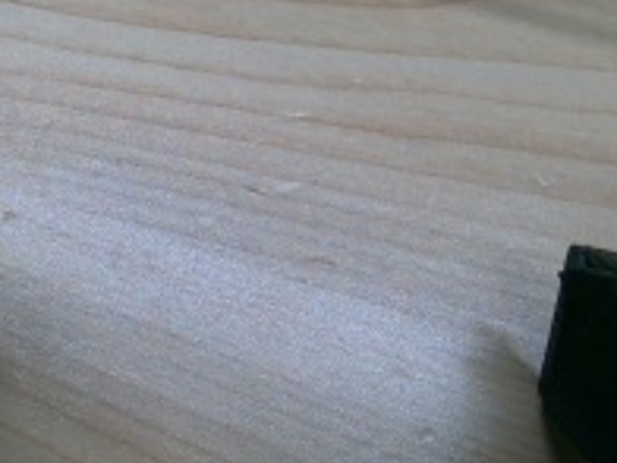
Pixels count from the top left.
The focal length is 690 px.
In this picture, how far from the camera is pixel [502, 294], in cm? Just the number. 11.2
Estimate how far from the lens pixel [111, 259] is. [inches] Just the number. 4.1
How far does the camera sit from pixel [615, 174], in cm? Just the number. 12.7
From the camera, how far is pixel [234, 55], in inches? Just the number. 5.1
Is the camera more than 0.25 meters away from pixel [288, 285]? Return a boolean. False
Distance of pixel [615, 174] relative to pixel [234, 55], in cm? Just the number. 7.0
